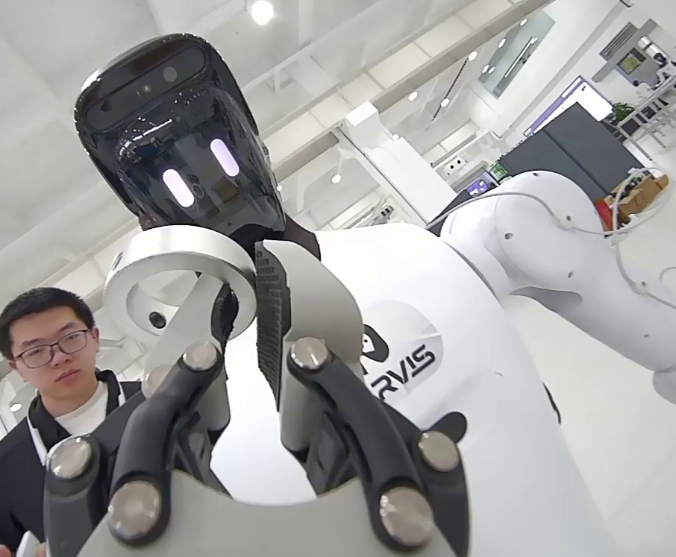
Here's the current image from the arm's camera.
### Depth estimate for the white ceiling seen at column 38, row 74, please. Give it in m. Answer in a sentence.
The estimated depth of the white ceiling seen at column 38, row 74 from the camera is 2.855 m.

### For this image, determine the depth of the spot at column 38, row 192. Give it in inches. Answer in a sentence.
Measured from the camera, the spot at column 38, row 192 is 144.8 in away.

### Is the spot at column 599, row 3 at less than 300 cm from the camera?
no

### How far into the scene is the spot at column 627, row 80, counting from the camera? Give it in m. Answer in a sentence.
The camera is separated from the spot at column 627, row 80 by 5.063 m.

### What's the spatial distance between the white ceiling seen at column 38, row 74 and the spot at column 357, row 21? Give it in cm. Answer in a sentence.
The estimated distance from the spot at column 357, row 21 to the white ceiling seen at column 38, row 74 is 373.6 cm.

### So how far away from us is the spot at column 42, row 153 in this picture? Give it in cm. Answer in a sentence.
The spot at column 42, row 153 has a depth from the camera of 338.9 cm.

